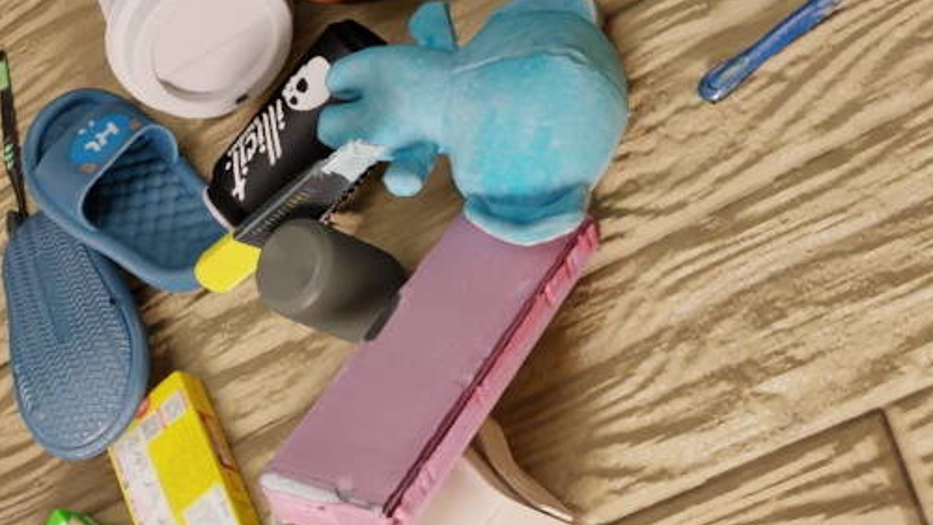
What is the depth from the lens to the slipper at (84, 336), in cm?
119.0
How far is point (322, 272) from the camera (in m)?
0.987
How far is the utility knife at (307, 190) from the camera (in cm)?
101.8
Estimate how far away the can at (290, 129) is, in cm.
108.9
